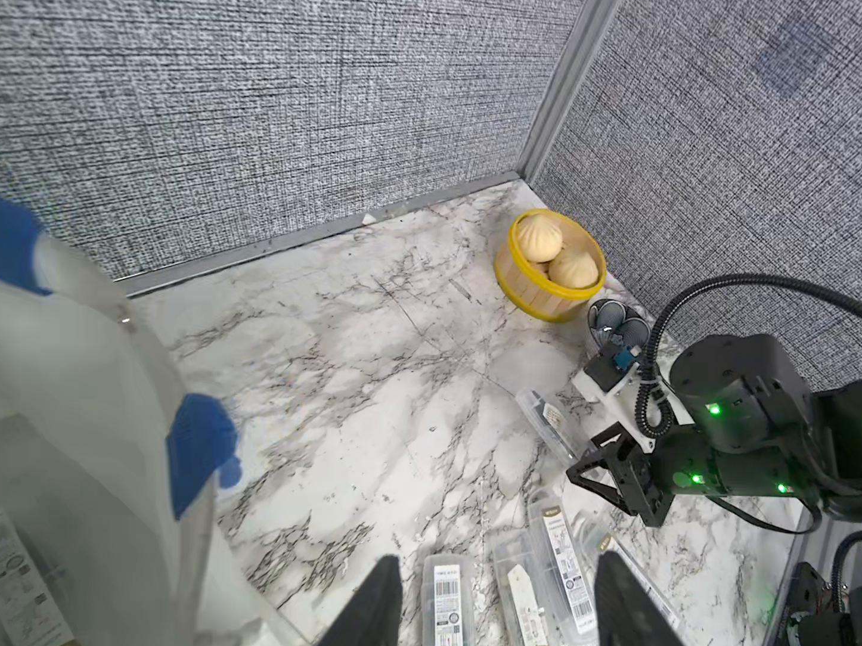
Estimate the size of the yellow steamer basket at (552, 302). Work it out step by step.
True size ≈ 14.6 cm
Opposite edges: (509, 229), (586, 300)
Size in the image = √((586 - 509)² + (300 - 229)²) = 105 px
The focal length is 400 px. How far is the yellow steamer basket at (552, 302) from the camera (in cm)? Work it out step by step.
Distance = focal length · true size / size in the image = 400 · 14.6 / 105 = 55.6 cm
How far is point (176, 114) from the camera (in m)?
0.37
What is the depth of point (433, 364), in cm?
48.5
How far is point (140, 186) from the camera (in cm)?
38.5
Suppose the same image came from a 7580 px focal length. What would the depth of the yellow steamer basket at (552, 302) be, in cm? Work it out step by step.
Distance = focal length · true size / size in the image = 7580 · 14.6 / 105 = 1054.0 cm
